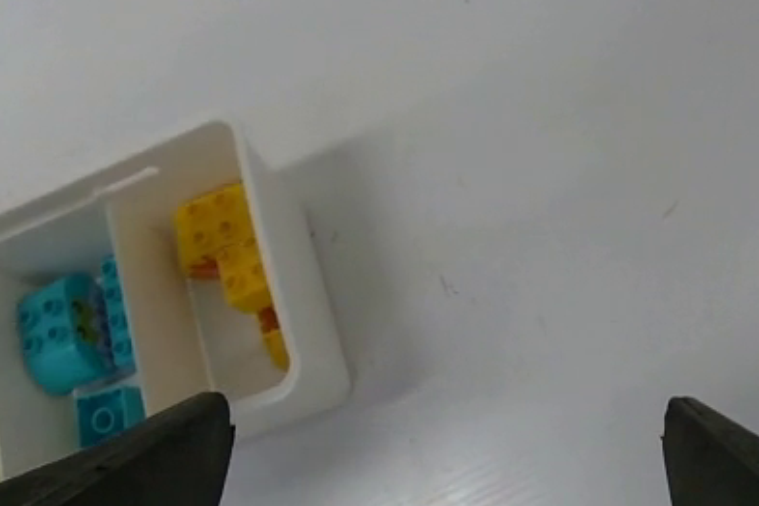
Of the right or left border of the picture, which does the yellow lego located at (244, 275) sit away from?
right

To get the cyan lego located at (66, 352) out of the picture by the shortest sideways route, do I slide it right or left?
left

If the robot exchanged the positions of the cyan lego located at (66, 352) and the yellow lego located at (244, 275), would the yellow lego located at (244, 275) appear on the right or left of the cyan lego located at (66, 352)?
left

